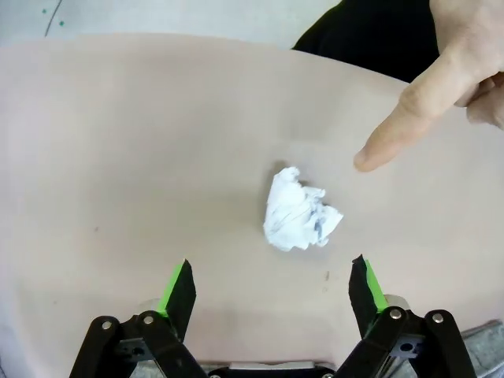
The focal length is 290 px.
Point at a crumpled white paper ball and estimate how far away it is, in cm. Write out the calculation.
Location: (299, 209)
Edge pixels: (267, 196), (329, 234)
Size in pixels = √((329 - 267)² + (234 - 196)²) = 73 px
True size ≈ 4.9 cm
Distance from the camera = focal length × true size / size in pixels = 290 × 4.9 / 73 = 19.5 cm
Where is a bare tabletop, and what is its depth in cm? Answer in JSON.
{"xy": [127, 142], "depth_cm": 18.4}
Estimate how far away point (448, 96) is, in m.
0.111
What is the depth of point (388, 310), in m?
0.091
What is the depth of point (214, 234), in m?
0.209
